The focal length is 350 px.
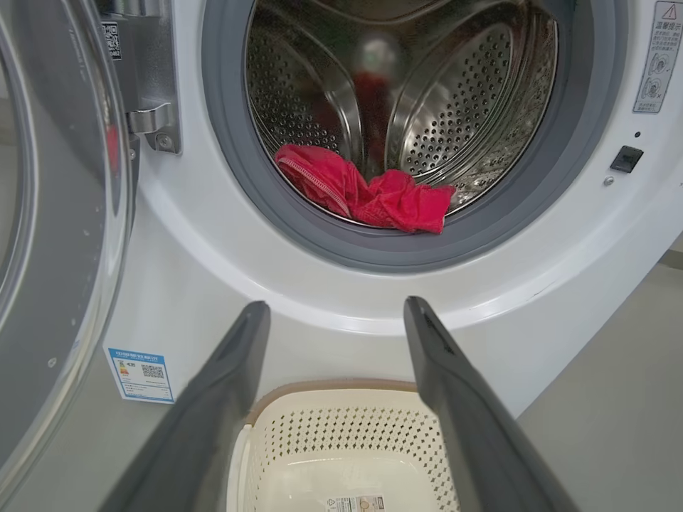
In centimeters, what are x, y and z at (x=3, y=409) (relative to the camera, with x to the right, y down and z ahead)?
(-14.9, 6.8, 14.9)

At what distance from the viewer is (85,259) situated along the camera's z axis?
0.507 feet

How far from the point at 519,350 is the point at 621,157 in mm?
242

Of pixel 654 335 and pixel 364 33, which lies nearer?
pixel 364 33

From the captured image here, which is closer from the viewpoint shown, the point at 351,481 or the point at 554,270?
the point at 554,270

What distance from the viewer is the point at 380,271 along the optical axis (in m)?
0.370

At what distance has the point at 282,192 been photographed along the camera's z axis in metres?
0.323

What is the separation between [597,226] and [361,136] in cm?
40.2

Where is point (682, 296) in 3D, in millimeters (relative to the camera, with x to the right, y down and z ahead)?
(1099, 133, 1070)

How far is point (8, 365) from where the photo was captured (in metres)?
0.159

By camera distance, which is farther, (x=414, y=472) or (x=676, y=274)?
(x=676, y=274)

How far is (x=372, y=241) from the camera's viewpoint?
368 millimetres

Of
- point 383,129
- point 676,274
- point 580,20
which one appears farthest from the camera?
point 676,274

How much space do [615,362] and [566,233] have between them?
0.630 metres

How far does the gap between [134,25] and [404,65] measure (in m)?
0.423

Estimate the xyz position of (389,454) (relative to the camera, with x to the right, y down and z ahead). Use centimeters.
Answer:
(6.8, 28.2, 49.6)

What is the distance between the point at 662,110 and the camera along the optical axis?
0.885ft

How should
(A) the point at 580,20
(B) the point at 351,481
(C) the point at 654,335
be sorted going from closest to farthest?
(A) the point at 580,20
(B) the point at 351,481
(C) the point at 654,335

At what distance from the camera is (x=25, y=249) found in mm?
169

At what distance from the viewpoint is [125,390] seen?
0.458 m

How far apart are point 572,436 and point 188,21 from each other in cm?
77.2

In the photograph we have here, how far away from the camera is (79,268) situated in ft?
0.512

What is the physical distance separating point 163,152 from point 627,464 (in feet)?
2.660
